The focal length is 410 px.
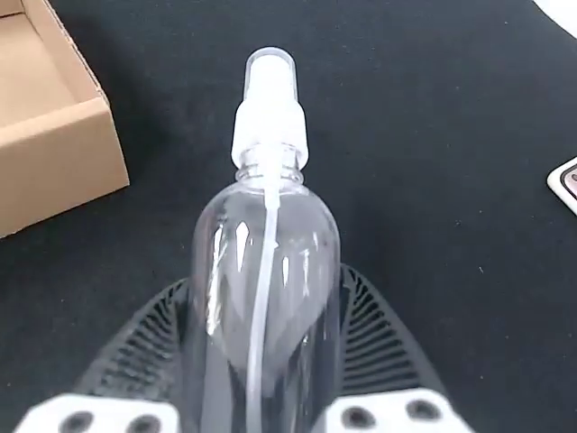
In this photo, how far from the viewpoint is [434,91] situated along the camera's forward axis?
246 millimetres

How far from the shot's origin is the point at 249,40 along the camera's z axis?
24.4cm

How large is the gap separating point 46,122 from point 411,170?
0.563 ft

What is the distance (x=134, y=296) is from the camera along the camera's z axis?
17.8 centimetres

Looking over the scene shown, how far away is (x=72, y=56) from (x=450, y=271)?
0.632ft

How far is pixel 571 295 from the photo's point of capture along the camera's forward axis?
20.2 cm

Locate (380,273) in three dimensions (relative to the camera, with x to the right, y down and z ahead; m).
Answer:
(0.046, 0.029, 0.195)

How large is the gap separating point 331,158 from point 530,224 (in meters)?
0.110

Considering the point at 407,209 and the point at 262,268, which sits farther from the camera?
the point at 407,209

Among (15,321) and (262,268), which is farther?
(15,321)

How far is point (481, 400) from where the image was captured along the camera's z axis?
177 mm

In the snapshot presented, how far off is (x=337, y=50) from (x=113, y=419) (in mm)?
231

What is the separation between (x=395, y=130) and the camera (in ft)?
0.761

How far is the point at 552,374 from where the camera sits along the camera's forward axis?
0.184 m

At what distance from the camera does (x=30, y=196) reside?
168 mm

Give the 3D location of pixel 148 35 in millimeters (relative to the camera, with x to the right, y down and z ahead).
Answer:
(-77, -102, 236)

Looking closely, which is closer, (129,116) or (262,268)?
(262,268)

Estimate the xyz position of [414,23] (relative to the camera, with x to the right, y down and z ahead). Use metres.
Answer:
(0.085, -0.123, 0.268)

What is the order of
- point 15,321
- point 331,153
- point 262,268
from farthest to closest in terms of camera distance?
1. point 331,153
2. point 15,321
3. point 262,268

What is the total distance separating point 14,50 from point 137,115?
0.263ft

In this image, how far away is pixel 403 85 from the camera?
245 mm

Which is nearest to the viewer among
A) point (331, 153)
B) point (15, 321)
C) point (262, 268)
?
point (262, 268)

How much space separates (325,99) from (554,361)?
17.2cm
